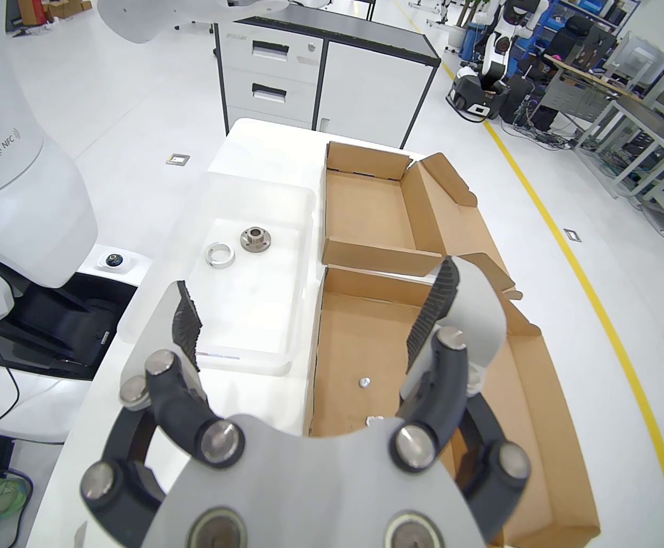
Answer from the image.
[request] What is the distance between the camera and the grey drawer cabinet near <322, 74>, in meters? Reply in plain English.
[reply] The depth is 0.856 m.
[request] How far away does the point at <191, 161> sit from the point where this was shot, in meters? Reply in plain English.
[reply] Approximately 1.660 m.
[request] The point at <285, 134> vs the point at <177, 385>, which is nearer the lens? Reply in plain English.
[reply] The point at <177, 385>.
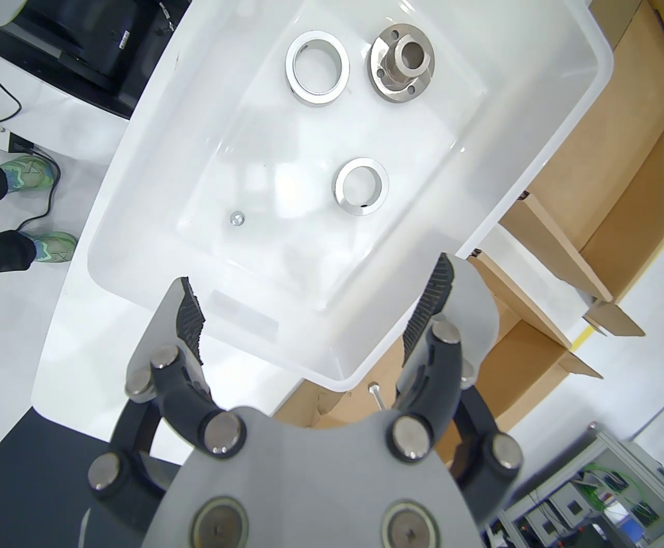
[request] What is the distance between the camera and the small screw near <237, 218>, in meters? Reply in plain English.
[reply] The depth is 0.226 m.
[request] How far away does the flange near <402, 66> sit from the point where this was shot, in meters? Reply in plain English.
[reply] Approximately 0.180 m.
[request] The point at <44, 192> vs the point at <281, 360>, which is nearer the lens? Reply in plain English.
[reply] The point at <281, 360>.
